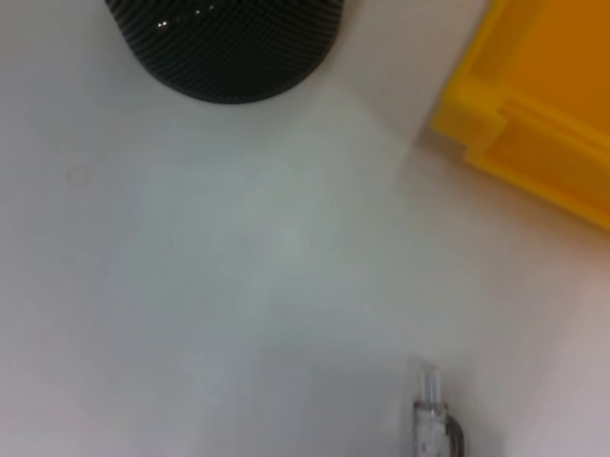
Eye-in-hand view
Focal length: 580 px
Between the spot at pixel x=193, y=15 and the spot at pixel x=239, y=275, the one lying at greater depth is the spot at pixel x=239, y=275.
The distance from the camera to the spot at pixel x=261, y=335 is 7 inches.
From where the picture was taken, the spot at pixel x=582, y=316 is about 8 inches away.
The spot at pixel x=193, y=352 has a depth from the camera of 7 inches.
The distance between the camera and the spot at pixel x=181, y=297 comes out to 7 inches.
